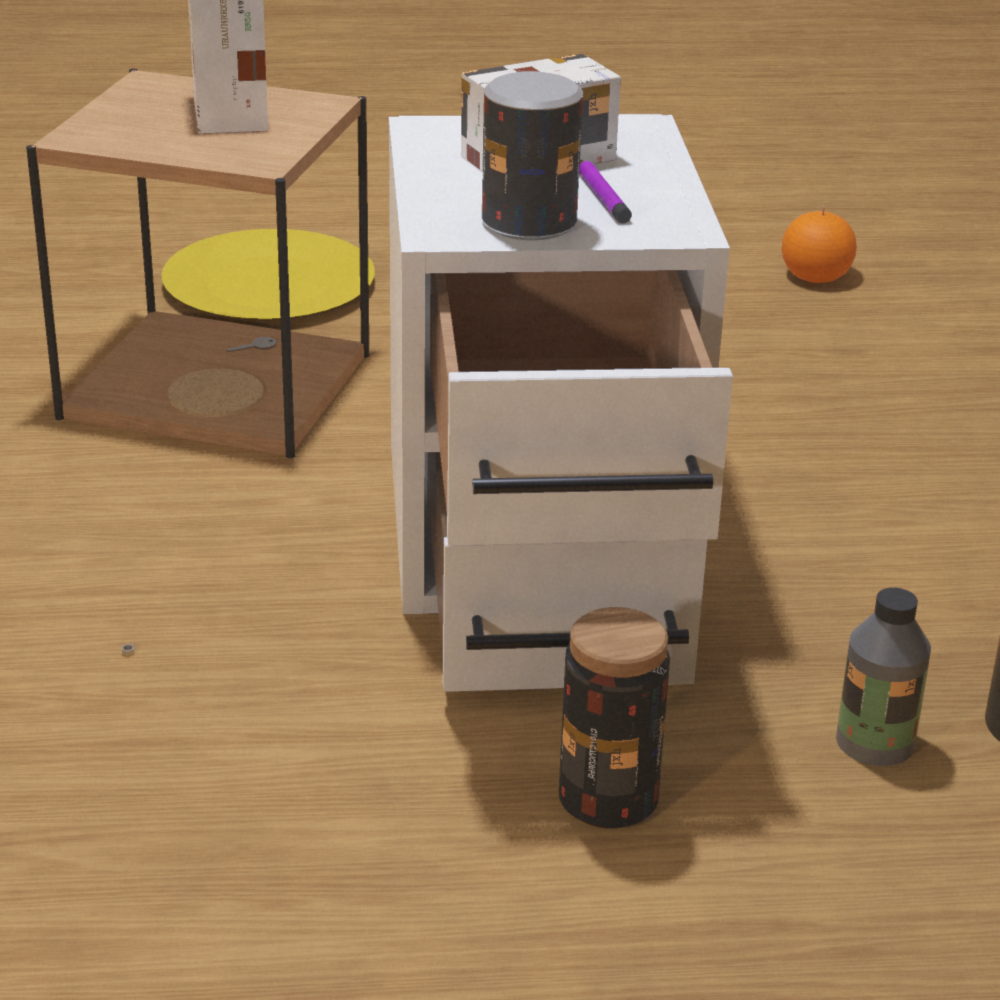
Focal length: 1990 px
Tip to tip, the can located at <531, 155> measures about 0.13 m.
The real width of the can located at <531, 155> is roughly 0.07 m.
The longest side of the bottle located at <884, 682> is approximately 0.14 m.
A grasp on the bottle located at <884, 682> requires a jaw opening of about 0.06 m.
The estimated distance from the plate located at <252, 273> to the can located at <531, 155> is 0.80 m.
